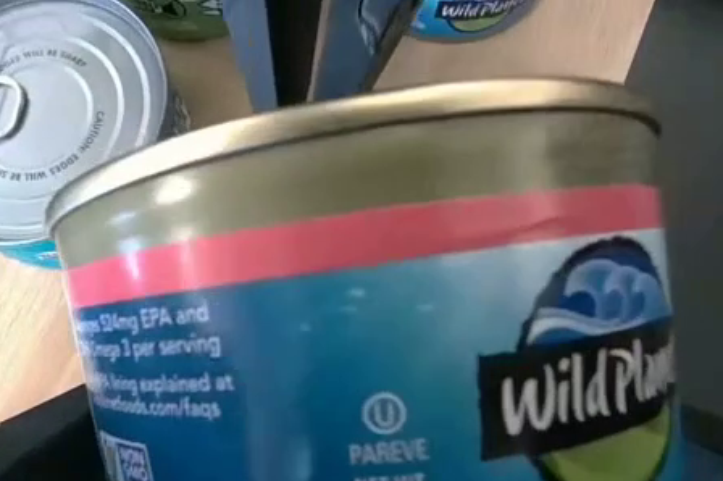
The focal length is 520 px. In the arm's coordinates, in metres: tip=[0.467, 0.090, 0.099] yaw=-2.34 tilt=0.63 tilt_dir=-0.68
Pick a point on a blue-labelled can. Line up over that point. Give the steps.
Blue-labelled can: pixel (381, 383)
Where the gripper would land: (353, 381)
Gap right in the image ≈ 0.001 m
Gap up in the image ≈ -0.006 m
Image right, in the arm's axes = (cos(yaw), sin(yaw)) = (cos(-2.34), sin(-2.34)) = (-0.696, -0.718)
Image up, in the arm's axes = (-sin(yaw), cos(yaw)) = (0.718, -0.696)
Move = gap right × image right + gap up × image up = 0.001 × (-0.696, -0.718) + (-0.006) × (0.718, -0.696) = (-0.005, 0.003) m
New position = tip + move = (0.467, 0.090) + (-0.005, 0.003) = (0.462, 0.093) m
Distance to move = √((-0.005)² + 0.003²) = 0.006 m
Already lined up (within 0.02 m)? 0.006 < 0.02, so yes
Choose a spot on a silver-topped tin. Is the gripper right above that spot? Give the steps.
Silver-topped tin: pixel (26, 126)
Where the gripper would land: (353, 381)
Gap right in the image ≈ -0.094 m
Gap up in the image ≈ 0.078 m
Image right, in the arm's axes = (cos(yaw), sin(yaw)) = (cos(-2.34), sin(-2.34)) = (-0.696, -0.718)
Image up, in the arm's axes = (-sin(yaw), cos(yaw)) = (0.718, -0.696)
Move = gap right × image right + gap up × image up = -0.094 × (-0.696, -0.718) + 0.078 × (0.718, -0.696) = (0.121, 0.013) m
New position = tip + move = (0.467, 0.090) + (0.121, 0.013) = (0.588, 0.103) m
Distance to move = √(0.121² + 0.013²) = 0.122 m
Lined up (within 0.02 m)? 0.122 ≥ 0.02, so no
